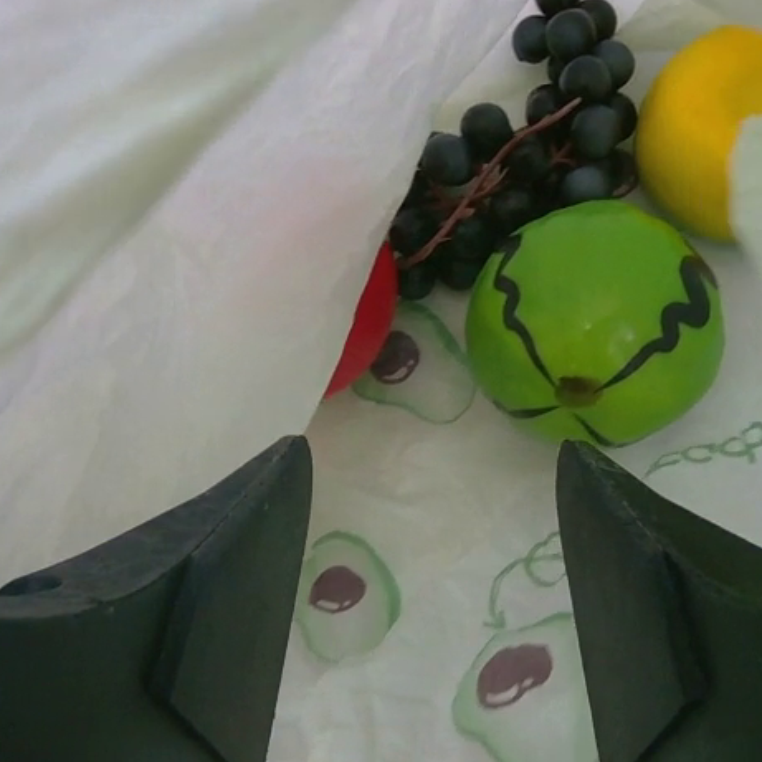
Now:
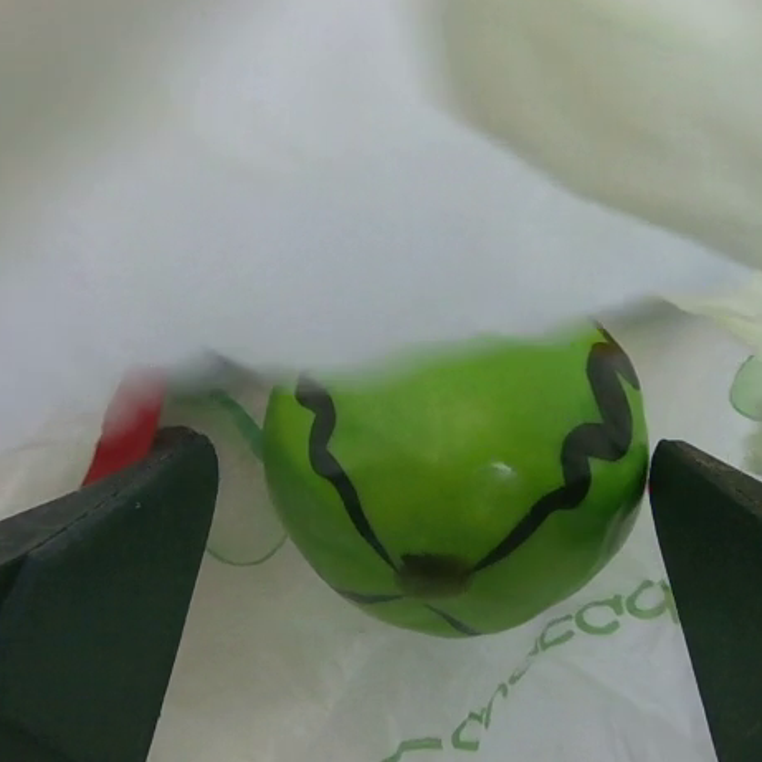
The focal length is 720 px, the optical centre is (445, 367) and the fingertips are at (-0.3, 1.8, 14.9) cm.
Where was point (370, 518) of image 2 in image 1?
[540, 354]
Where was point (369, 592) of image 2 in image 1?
[536, 406]
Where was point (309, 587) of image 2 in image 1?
[493, 424]
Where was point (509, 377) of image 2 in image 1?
[630, 273]
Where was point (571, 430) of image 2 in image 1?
[666, 305]
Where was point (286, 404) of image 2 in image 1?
[486, 290]
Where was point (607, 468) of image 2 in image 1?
[692, 331]
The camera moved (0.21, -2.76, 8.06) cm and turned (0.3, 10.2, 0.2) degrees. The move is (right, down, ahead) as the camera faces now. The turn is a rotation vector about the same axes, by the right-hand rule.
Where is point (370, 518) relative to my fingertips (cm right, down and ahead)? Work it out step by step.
In image 1: (540, 354)
Lens distortion: small
Without the rotation = (540, 354) rotated by (-0.3, -10.2, -0.2) degrees = (411, 358)
Disparity in y = 358 - 518 = -160 px
Pixels from centre = 358 - 367 = -9 px
Depth = (focal length · move down - pixels from centre · move ahead) / disparity = (720 · (-2.76) - (-9) · 8.06) / (-160) = (-1987.2 - (-72.54)) / (-160) = -1914.66 / (-160) = 12.0 cm
Right of the camera = (x - centre x) · depth / focal length = (370 - 445) · 12.0 / 720 = -1.2 cm
Down from the camera = (y - centre y) · depth / focal length = (518 - 367) · 12.0 / 720 = 2.5 cm
Offset = (right, down, depth) - fingertips = (-1.2, 2.5, 12.0) - (-0.3, 1.8, 14.9) = (-0.9, 0.7, -2.9) cm
Would closing now pinch that exact spot? maybe
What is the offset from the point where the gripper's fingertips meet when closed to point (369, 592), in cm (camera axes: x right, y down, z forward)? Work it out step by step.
In image 1: (536, 406)
Lens distortion: small
Without the rotation = (536, 406) rotated by (-0.3, -10.2, -0.2) degrees = (407, 409)
Disparity in y = 409 - 592 = -183 px
Pixels from centre = 409 - 367 = 42 px
Depth = (focal length · move down - pixels from centre · move ahead) / disparity = (720 · (-2.76) - 42 · 8.06) / (-183) = (-1987.2 - 338.52) / (-183) = -2325.72 / (-183) = 12.7 cm
Right of the camera = (x - centre x) · depth / focal length = (369 - 445) · 12.7 / 720 = -1.3 cm
Down from the camera = (y - centre y) · depth / focal length = (592 - 367) · 12.7 / 720 = 4.0 cm
Offset = (right, down, depth) - fingertips = (-1.3, 4.0, 12.7) - (-0.3, 1.8, 14.9) = (-1.0, 2.2, -2.2) cm
Would closing now pinch that exact spot? maybe
